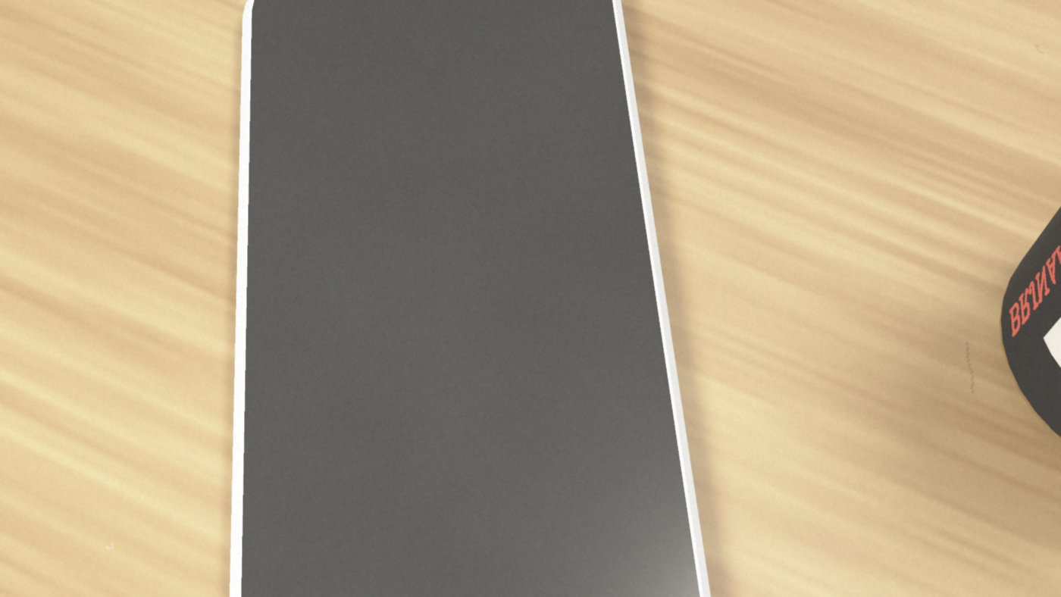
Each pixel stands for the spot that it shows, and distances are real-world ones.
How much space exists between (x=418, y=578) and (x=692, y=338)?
6.8 cm

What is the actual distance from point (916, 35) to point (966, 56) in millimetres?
11

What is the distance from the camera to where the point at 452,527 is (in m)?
0.214

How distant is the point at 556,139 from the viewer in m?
0.251

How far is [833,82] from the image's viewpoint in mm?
270

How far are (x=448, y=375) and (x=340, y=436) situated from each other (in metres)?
0.021

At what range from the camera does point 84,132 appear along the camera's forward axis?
0.258 metres

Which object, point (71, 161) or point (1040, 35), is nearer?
point (71, 161)

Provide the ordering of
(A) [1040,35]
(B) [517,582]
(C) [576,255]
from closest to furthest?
(B) [517,582], (C) [576,255], (A) [1040,35]

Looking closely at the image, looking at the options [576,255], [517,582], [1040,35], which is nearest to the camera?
[517,582]

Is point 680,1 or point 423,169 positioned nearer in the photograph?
point 423,169

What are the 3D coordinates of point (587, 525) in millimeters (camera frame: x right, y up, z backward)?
(9, -37, -215)

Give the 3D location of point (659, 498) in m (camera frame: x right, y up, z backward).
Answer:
(0.021, -0.033, -0.217)

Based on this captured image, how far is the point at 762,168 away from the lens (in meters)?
0.259

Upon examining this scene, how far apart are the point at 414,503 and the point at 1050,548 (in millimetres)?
108

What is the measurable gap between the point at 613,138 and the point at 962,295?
0.072 meters

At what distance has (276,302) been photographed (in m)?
0.232

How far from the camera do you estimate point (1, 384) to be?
0.232m

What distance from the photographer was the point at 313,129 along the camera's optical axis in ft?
0.820

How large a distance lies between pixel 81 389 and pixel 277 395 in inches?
1.46

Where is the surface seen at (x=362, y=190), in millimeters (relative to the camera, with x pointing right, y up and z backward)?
(-31, 20, -244)

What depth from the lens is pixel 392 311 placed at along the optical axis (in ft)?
0.762

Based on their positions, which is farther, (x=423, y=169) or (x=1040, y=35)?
(x=1040, y=35)
